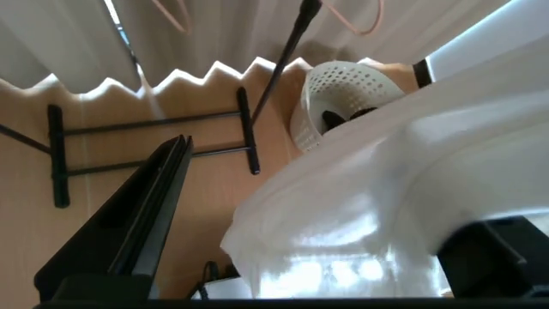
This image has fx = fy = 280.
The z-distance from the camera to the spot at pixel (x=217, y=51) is 118.1 cm.
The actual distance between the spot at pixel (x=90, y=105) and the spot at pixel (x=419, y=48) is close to 151.8 cm.
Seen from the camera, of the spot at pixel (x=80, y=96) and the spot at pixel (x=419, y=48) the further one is the spot at pixel (x=419, y=48).
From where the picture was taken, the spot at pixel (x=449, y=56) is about 136.8 cm away.
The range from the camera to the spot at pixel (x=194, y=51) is 103.5 cm.
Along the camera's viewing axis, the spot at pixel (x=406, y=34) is 122.1 cm out.
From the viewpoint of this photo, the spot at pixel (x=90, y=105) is 113.4 cm away.
